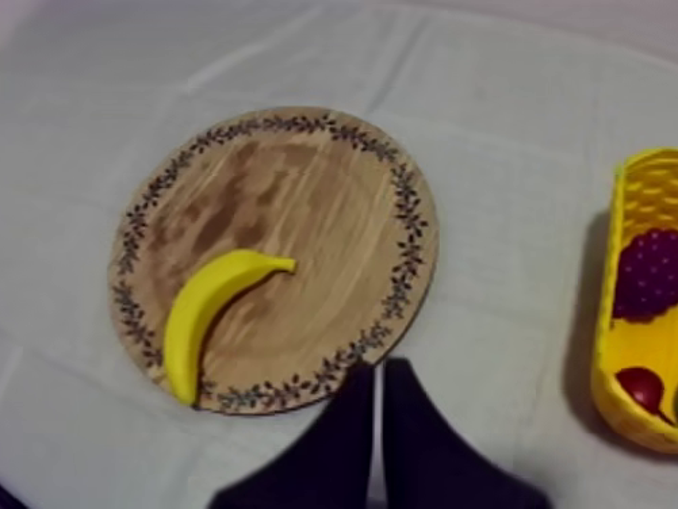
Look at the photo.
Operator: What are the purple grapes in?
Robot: The grapes are in the yellow basket.
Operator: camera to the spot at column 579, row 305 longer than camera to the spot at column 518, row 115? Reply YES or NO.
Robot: NO.
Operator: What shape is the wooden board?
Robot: Round
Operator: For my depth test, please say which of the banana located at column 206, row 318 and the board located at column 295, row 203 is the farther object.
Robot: The board.
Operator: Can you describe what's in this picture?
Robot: A wooden board with a dark leafy border sits on a pale cloth, with a yellow banana on it. At the right edge, a yellow basket holds a purple bunch of grapes and a small red fruit. The dark fingers of a gripper reach in from the bottom.
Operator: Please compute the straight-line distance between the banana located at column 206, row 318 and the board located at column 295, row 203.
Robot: 0.135 m.
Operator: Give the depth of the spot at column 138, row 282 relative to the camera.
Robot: 0.462 m.
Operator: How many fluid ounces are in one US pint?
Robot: 16 fluid ounces
